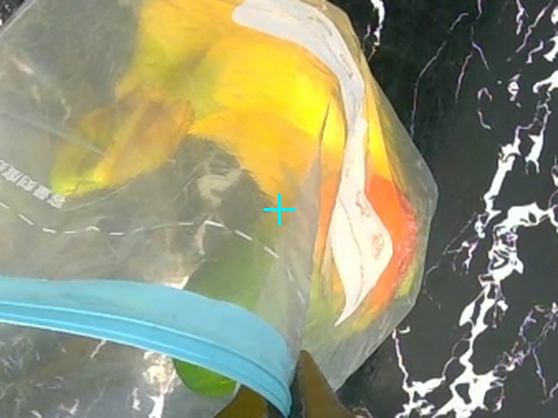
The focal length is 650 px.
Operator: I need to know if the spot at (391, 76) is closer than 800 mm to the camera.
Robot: Yes.
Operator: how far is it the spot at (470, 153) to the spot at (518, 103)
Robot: A straight line from the spot at (470, 153) to the spot at (518, 103) would be 38 mm long.
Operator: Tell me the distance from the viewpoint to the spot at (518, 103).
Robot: In camera coordinates, the spot at (518, 103) has a depth of 369 mm.
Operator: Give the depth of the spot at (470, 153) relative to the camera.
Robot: The distance between the lens and the spot at (470, 153) is 372 mm.
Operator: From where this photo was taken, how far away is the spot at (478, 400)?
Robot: Measured from the camera, the spot at (478, 400) is 408 mm away.
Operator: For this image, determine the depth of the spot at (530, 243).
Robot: Looking through the camera, the spot at (530, 243) is about 388 mm away.
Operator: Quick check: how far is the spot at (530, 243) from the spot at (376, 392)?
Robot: distance from the spot at (530, 243) to the spot at (376, 392) is roughly 131 mm
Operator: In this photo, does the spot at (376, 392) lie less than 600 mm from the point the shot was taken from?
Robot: Yes.
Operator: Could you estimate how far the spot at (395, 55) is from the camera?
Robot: The spot at (395, 55) appears at a camera distance of 355 mm.
